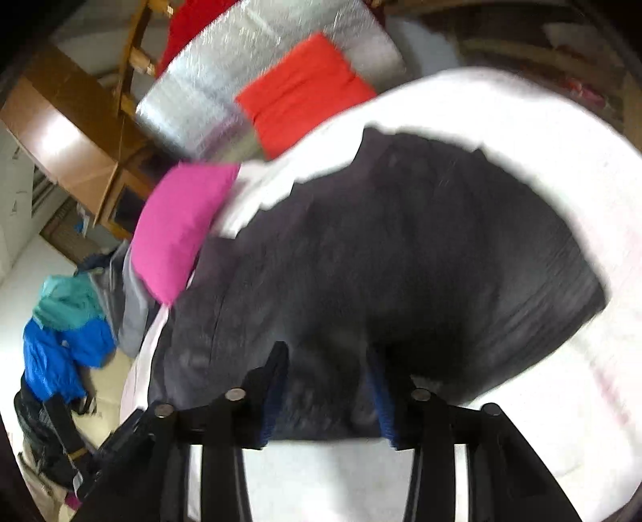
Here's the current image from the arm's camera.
Q: The point at column 455, row 182 — depth?
[1] 0.035 m
[2] 0.073 m
[3] 0.154 m
[4] 0.322 m
A: 3
Q: depth of the point at column 405, row 78
[1] 0.662 m
[2] 1.560 m
[3] 1.016 m
[4] 0.431 m
A: 1
Q: Distance, the point at column 180, row 174 to the point at column 166, row 288?
[1] 0.328 m
[2] 0.220 m
A: 1
Q: How far back from the lens is the point at column 315, row 104?
[1] 0.609 m
[2] 1.001 m
A: 1
Q: Say which is nearer to the lens: the point at column 180, row 174 or the point at column 190, row 332.
[1] the point at column 190, row 332
[2] the point at column 180, row 174
A: 1
Q: What depth would a depth sensor at the camera report for the point at column 500, row 202?
[1] 0.068 m
[2] 0.122 m
A: 2
Q: How far do you reckon the point at column 190, row 332 is from the point at column 455, row 182?
[1] 0.289 m
[2] 0.583 m
[3] 0.143 m
[4] 1.175 m
A: 1
Q: Report the depth value at the point at column 166, row 288.
[1] 0.525 m
[2] 0.304 m
[3] 0.907 m
A: 1
